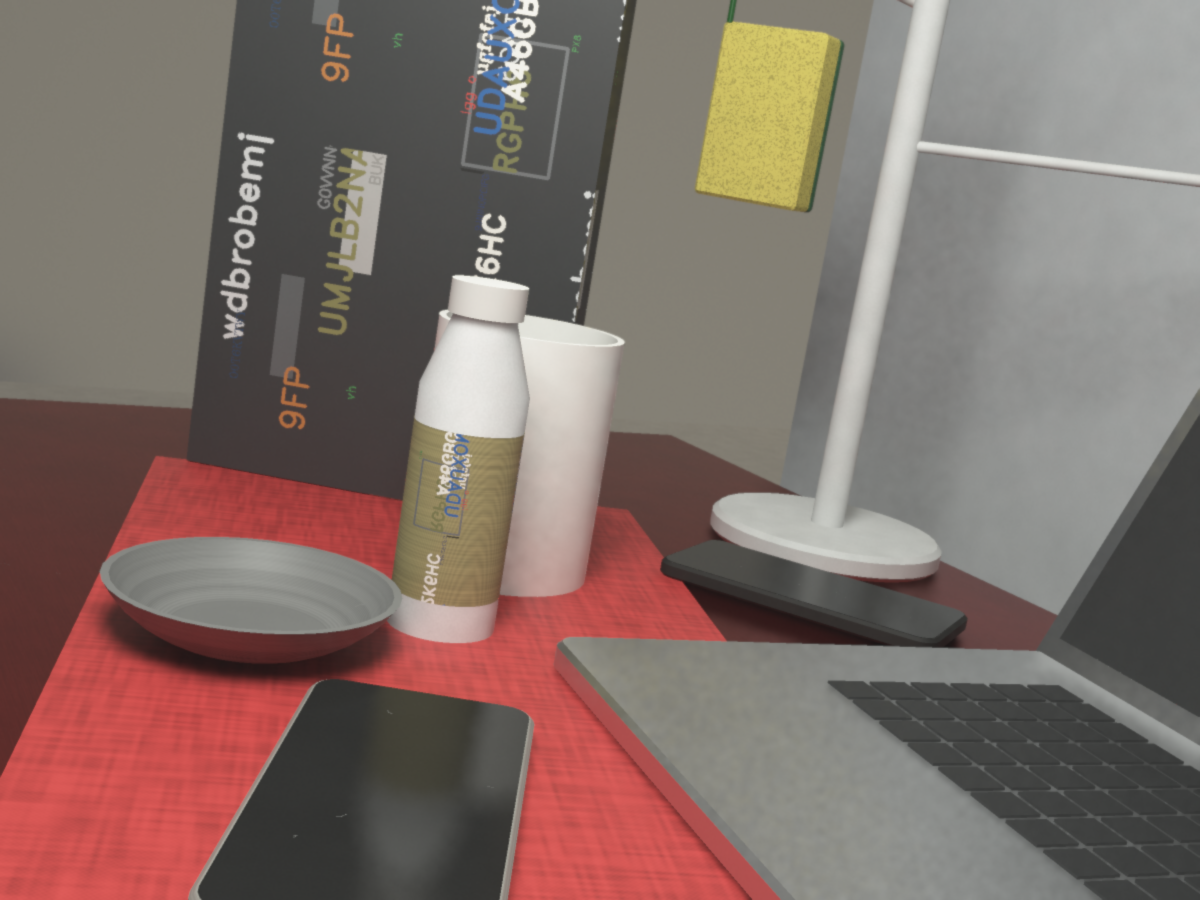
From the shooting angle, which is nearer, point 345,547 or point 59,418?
point 345,547

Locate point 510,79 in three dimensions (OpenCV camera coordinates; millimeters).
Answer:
(-45, -185, 726)

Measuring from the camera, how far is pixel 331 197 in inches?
29.37

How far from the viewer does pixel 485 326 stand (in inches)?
21.86

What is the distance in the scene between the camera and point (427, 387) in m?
0.560

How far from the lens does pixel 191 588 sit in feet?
1.846

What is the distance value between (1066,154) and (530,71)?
15.65 inches

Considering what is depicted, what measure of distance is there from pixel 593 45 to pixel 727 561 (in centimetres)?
26.5

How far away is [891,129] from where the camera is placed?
0.786 m

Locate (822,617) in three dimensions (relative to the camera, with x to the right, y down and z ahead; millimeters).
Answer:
(103, 78, 675)

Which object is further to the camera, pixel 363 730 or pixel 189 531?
pixel 189 531

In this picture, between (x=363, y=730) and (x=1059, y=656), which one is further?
(x=1059, y=656)

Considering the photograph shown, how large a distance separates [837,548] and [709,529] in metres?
0.084

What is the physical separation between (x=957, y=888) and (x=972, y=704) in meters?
0.161

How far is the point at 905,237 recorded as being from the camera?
3.498 feet

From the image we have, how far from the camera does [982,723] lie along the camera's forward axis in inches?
21.38

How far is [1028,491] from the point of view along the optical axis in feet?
3.130
